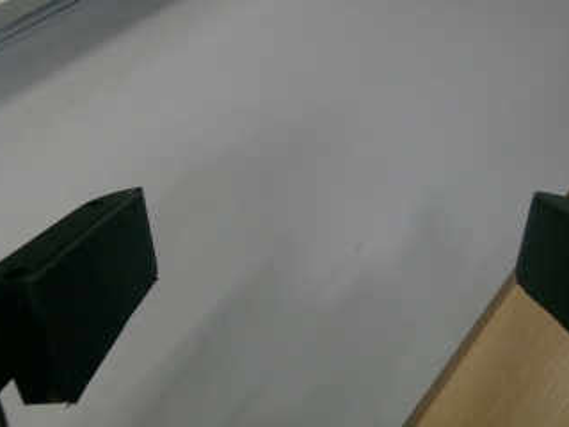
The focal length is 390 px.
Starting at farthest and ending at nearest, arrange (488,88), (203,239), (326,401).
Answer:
(488,88)
(203,239)
(326,401)

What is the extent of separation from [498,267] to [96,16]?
8.88 inches

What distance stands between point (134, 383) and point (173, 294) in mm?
29

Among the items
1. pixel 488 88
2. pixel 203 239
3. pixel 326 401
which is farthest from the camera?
pixel 488 88

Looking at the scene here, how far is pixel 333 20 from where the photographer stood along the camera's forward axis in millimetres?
196

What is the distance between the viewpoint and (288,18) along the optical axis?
0.651ft

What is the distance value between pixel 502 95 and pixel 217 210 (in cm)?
13.5

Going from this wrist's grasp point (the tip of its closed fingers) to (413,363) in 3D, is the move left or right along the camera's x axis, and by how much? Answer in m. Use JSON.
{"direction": "right", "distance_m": 0.023}

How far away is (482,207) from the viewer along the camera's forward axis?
141 millimetres

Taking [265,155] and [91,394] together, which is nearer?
[91,394]

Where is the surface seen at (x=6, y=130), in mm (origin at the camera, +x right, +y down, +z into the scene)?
(-120, -36, 174)

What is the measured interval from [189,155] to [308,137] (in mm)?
50

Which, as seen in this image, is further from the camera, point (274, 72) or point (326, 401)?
point (274, 72)

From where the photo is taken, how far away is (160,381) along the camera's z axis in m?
0.120

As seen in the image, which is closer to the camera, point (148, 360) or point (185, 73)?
point (148, 360)

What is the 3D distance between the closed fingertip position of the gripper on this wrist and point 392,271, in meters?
0.034

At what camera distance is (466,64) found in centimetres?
17.6

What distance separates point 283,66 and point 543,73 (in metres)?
0.122

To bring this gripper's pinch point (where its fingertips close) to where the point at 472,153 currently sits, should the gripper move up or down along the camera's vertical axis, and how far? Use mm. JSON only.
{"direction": "up", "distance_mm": 26}

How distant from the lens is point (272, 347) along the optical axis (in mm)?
122

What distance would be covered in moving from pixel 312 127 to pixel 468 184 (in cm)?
6.8

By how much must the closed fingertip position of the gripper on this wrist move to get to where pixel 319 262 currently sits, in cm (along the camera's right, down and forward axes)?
(-0.5, 1.5, 2.4)

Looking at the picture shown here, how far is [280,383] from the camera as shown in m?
0.117

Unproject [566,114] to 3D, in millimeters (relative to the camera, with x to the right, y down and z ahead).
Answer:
(123, -43, 160)

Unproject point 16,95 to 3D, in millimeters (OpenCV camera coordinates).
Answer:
(-122, -54, 184)

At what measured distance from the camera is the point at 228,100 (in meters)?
0.174

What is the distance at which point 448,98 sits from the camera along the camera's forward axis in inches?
6.60
